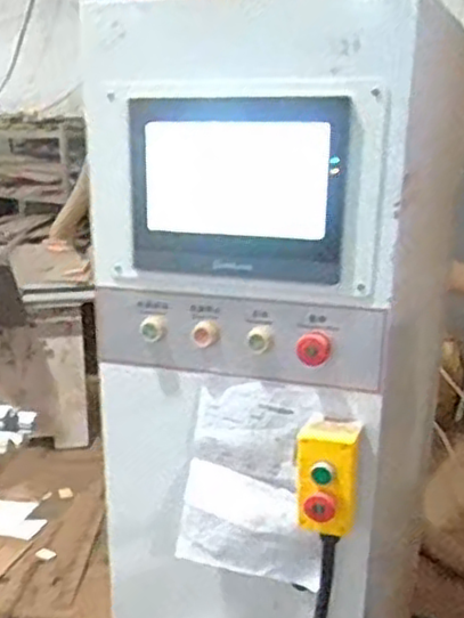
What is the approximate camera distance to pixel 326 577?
1.047 meters

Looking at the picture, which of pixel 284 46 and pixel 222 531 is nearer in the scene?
pixel 284 46

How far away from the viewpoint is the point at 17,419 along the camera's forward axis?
1679 mm

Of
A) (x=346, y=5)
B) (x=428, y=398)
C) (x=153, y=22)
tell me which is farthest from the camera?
(x=428, y=398)

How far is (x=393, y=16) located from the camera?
866 millimetres

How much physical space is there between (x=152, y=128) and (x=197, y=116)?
0.199 ft

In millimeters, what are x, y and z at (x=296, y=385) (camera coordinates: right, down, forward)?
(83, 99, 1002)

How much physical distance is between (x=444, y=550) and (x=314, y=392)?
1786mm

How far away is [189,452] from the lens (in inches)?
42.39

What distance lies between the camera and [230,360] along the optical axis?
1.020 metres

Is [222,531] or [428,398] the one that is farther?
[428,398]

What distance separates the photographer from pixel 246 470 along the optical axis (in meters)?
1.055

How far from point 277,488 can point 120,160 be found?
47.7cm

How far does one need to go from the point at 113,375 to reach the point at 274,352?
251mm

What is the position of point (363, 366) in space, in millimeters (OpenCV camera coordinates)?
(161, 73, 978)

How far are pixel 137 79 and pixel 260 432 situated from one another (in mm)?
469

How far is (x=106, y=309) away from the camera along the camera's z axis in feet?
3.552

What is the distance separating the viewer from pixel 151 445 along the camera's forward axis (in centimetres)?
110.5

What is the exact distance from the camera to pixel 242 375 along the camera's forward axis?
1.021 meters

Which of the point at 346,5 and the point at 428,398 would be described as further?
the point at 428,398

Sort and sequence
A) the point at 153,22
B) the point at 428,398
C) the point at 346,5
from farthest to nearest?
the point at 428,398, the point at 153,22, the point at 346,5

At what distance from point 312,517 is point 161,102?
1.798 ft

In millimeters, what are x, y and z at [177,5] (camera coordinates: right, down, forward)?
(-64, -341, 946)
